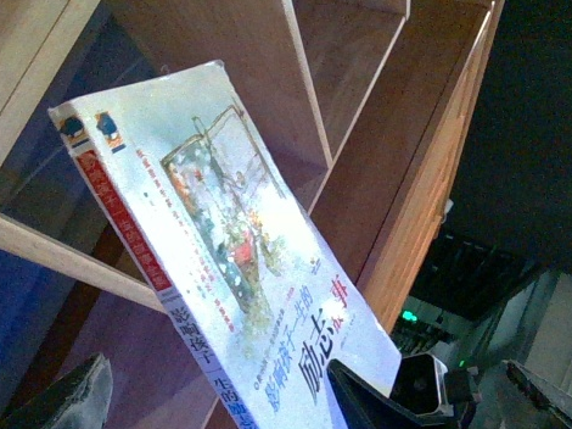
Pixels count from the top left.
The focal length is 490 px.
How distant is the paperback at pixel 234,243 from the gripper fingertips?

approx 13.7 centimeters

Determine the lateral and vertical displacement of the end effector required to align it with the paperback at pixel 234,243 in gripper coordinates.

2.0 centimeters left, 3.4 centimeters down

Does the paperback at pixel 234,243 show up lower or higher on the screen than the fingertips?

higher

